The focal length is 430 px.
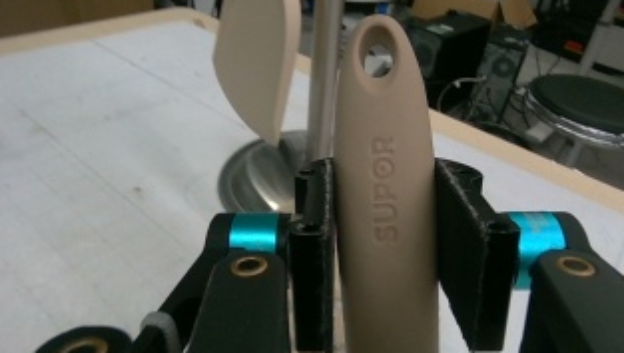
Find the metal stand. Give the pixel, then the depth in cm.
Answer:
[325,62], 27.6 cm

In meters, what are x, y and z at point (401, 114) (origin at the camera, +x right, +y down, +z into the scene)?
(0.019, -0.013, 0.090)

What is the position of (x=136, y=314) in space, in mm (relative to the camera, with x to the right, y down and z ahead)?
(-95, 75, 240)

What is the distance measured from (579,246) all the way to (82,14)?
2203 millimetres

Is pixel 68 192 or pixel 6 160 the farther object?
pixel 6 160

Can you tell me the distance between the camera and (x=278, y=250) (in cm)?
8.0

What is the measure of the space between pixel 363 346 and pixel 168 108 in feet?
1.238

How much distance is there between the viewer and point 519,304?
0.827 ft

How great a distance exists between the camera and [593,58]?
63.30 inches

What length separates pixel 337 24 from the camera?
0.263m

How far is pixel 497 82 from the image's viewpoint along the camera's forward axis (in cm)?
163.0

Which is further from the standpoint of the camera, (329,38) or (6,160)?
(6,160)

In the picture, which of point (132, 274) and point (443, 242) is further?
point (132, 274)

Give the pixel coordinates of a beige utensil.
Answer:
(385, 122)

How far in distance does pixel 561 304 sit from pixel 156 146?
14.01 inches

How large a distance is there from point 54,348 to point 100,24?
68.4cm

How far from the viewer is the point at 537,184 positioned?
0.352m

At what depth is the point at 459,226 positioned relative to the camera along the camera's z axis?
8.0cm

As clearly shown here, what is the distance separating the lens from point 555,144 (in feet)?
5.267
